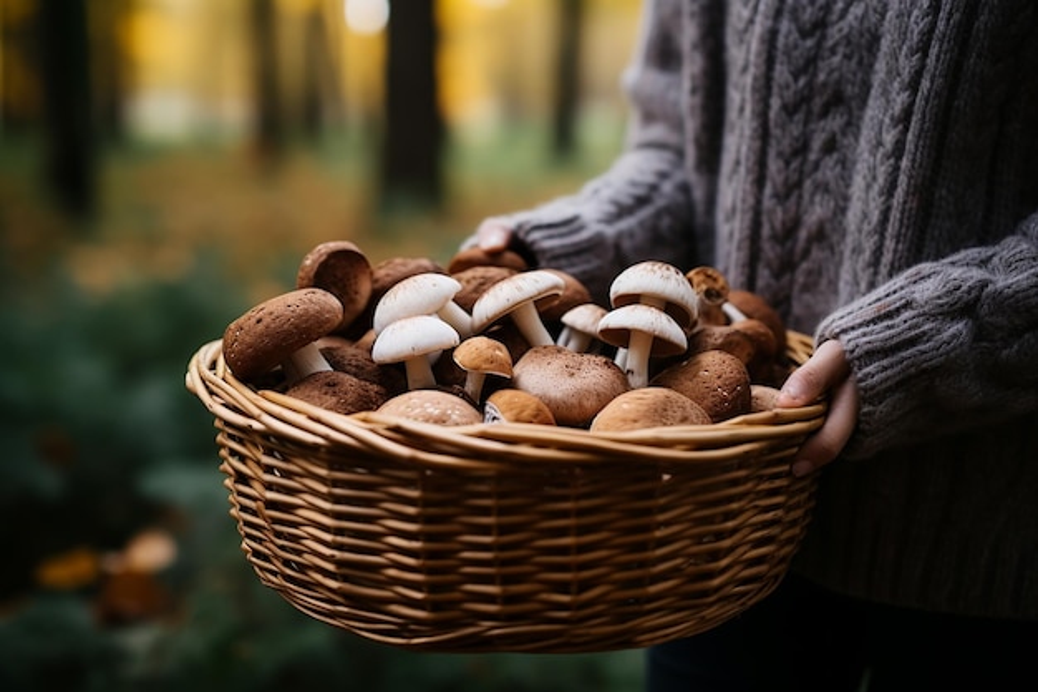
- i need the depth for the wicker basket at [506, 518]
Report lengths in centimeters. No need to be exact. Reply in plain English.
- The camera sees the wicker basket at [506, 518] at a depth of 91 centimeters.
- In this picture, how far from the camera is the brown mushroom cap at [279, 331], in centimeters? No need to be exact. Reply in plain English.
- The camera is separated from the brown mushroom cap at [279, 331] by 103 centimeters.
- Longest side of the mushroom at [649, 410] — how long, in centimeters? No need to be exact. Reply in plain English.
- The estimate for the length of the mushroom at [649, 410] is 8 centimeters.
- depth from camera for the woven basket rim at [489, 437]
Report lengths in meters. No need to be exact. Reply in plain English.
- In this image, the depth of the woven basket rim at [489, 437] is roughly 0.90 meters.
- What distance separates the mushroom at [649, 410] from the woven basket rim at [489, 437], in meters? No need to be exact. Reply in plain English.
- Straight-line distance, the mushroom at [649, 410] to the woven basket rim at [489, 437]: 0.13 meters.
